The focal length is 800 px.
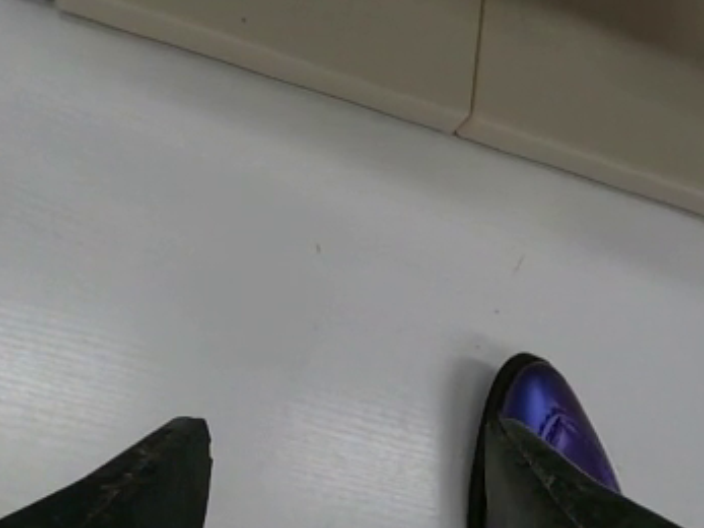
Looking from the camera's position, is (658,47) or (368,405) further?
(658,47)

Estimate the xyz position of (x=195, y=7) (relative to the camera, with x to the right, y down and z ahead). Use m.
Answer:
(-0.080, -0.130, 0.424)

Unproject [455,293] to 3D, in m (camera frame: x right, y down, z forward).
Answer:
(0.061, 0.018, 0.466)

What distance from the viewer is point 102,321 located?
1.302ft

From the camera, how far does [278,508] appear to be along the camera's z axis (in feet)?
1.314

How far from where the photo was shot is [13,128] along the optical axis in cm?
40.7

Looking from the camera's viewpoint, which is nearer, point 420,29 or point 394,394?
point 394,394

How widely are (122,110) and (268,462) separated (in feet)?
0.651

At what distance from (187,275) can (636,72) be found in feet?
1.025

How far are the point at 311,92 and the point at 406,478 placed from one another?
224mm

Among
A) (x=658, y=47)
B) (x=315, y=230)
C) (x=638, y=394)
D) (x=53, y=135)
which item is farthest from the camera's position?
(x=658, y=47)

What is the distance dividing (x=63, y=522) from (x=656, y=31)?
0.528 m

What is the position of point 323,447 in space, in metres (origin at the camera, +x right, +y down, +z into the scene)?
(-0.015, 0.098, 0.416)

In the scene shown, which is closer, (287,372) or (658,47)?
(287,372)

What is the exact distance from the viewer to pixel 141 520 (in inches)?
4.09

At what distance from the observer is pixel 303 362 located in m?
0.425

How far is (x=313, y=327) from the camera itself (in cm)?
43.2

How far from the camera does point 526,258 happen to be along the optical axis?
48.7 centimetres

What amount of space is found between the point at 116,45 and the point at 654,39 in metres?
0.336

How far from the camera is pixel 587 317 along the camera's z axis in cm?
49.2

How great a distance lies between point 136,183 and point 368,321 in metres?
0.143

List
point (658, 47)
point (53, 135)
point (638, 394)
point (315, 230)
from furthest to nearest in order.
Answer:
1. point (658, 47)
2. point (638, 394)
3. point (315, 230)
4. point (53, 135)

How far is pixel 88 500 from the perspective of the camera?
0.327ft
